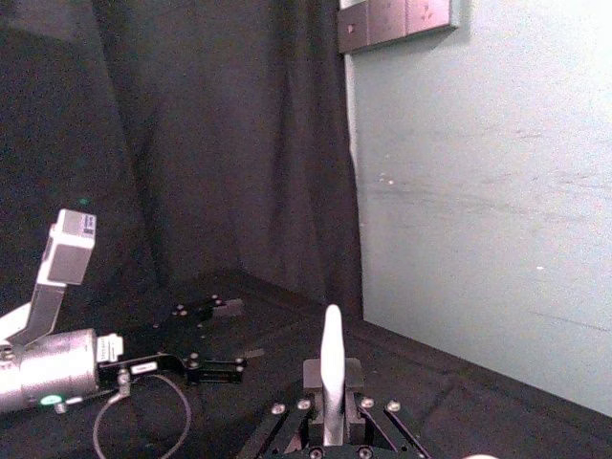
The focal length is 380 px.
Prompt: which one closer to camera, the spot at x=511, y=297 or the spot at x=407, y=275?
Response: the spot at x=511, y=297

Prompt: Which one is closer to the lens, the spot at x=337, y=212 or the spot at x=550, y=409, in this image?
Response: the spot at x=550, y=409

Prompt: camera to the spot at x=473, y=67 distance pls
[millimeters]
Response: 683 mm

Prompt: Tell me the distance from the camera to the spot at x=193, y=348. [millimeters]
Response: 363 mm

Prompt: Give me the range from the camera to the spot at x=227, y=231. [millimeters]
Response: 881 mm

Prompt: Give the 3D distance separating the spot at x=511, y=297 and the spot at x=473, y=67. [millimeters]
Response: 443 mm

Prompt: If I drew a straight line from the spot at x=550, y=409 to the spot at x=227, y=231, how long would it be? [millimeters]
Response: 682 mm

